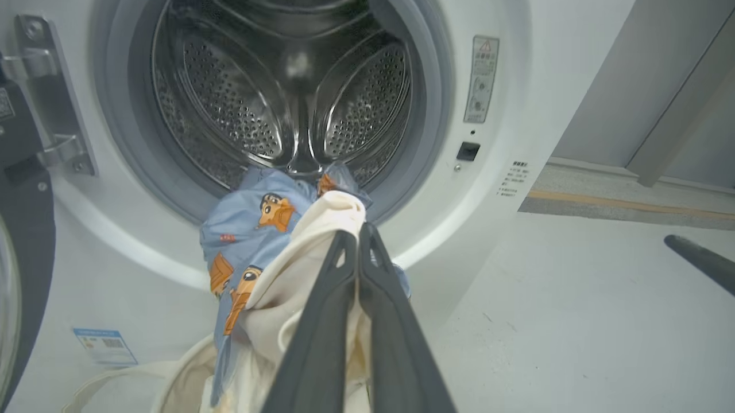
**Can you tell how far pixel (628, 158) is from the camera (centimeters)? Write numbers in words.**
one hundred seventy-six centimetres

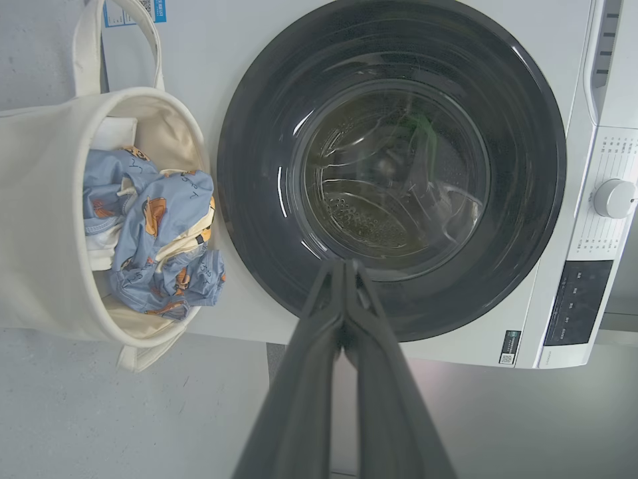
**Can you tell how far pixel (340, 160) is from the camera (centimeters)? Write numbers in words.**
fifty-two centimetres

